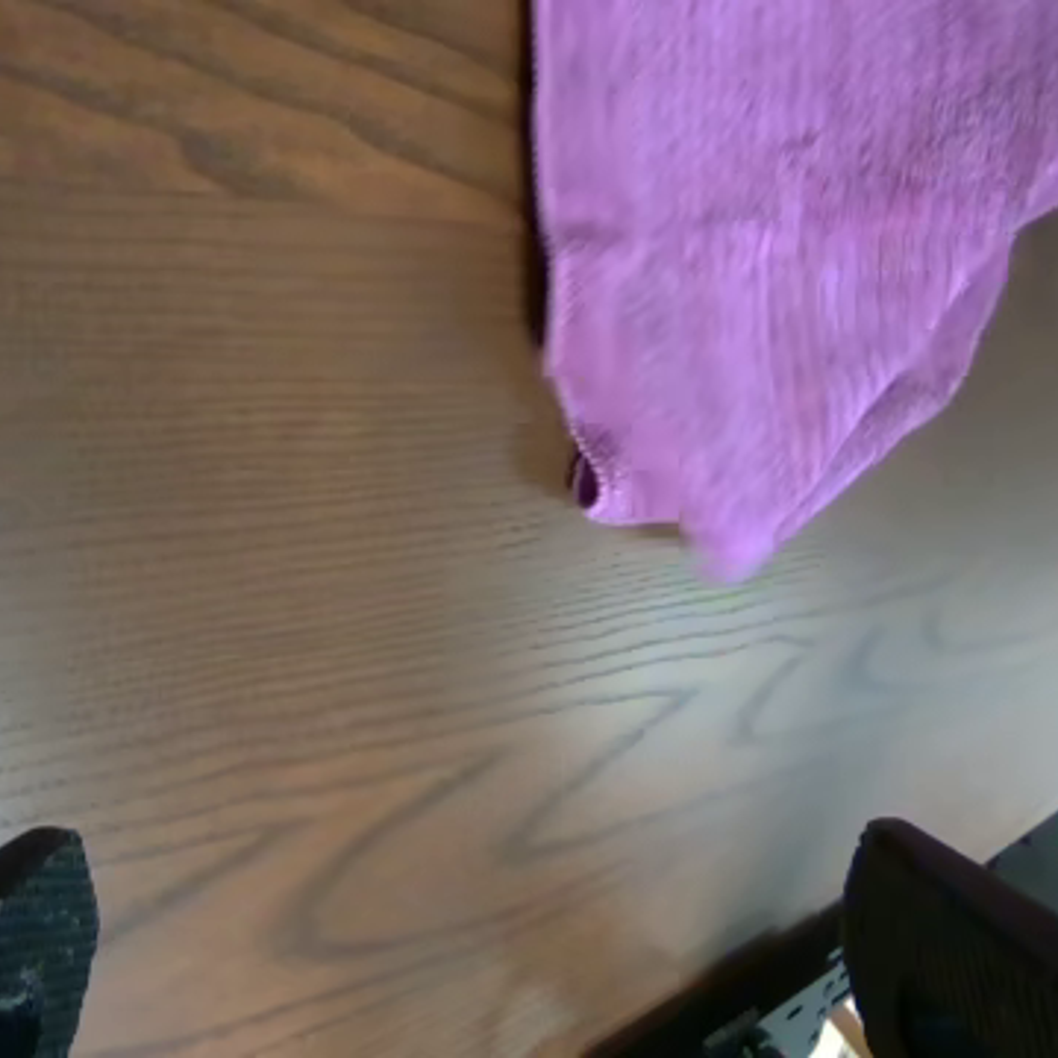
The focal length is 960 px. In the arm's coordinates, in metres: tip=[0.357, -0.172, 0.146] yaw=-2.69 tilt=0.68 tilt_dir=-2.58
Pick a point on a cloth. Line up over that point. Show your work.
Cloth: pixel (806, 151)
Spot straight below the gripper: (5, 470)
Error right in the picture ≈ 0.263 m
Error up in the picture ≈ 0.066 m
Picture right, in the arm's axes = (cos(yaw), sin(yaw)) = (cos(-2.69), sin(-2.69)) = (-0.900, -0.436)
Picture up, in the arm's axes = (-sin(yaw), cos(yaw)) = (0.436, -0.900)
Move = error right * picture right + error up * picture up = 0.263 * (-0.900, -0.436) + 0.066 * (0.436, -0.900) = (-0.208, -0.174) m
Goal = tip + move = (0.357, -0.172) + (-0.208, -0.174) = (0.149, -0.346) m
Length of the move = sqrt((-0.208)^2 + (-0.174)^2) = 0.271 m
Lined up before the move (within 0.02 m)? 0.271 >= 0.02, so no
